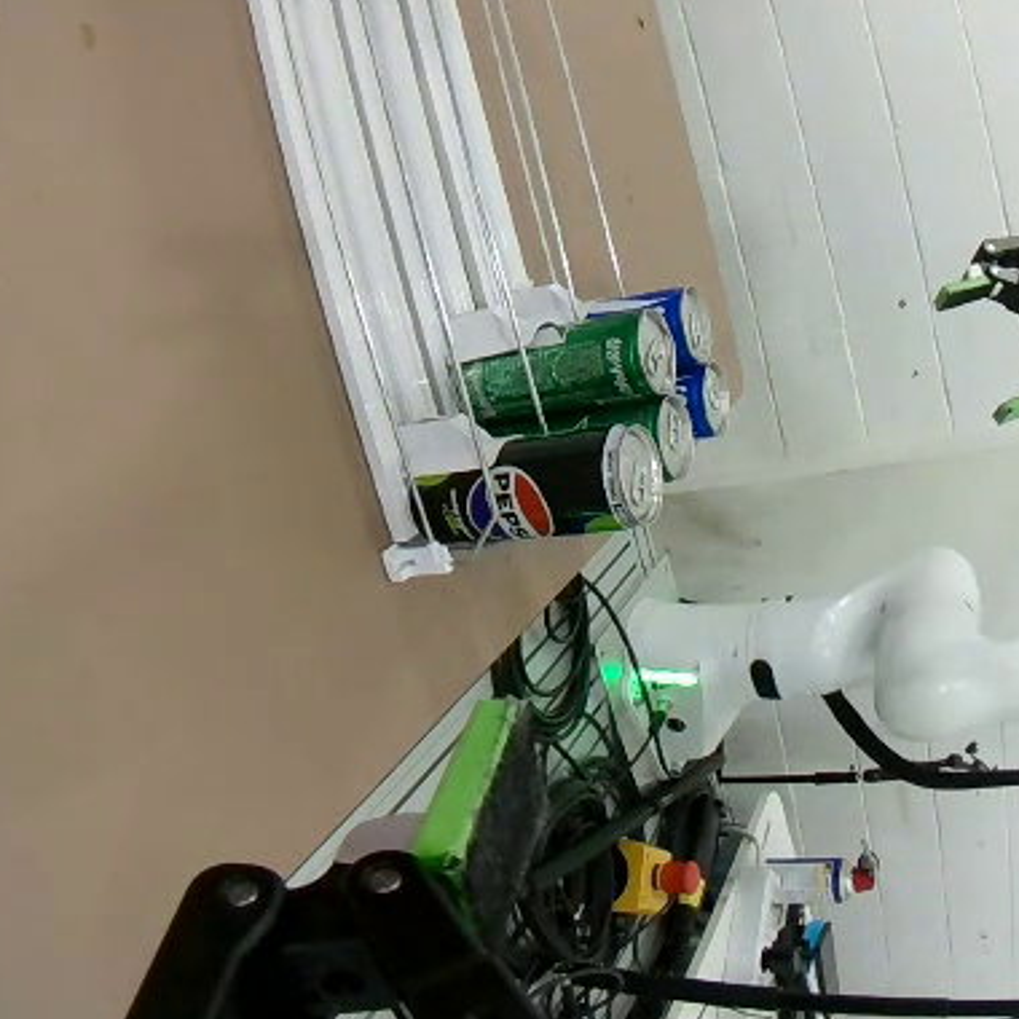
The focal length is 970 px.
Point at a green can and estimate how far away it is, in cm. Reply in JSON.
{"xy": [610, 360], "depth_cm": 54.3}
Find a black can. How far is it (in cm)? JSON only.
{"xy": [585, 481], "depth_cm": 48.7}
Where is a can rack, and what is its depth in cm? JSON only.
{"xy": [376, 92], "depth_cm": 55.6}
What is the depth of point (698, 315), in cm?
64.1
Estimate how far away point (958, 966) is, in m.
2.325
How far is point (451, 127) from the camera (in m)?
0.633
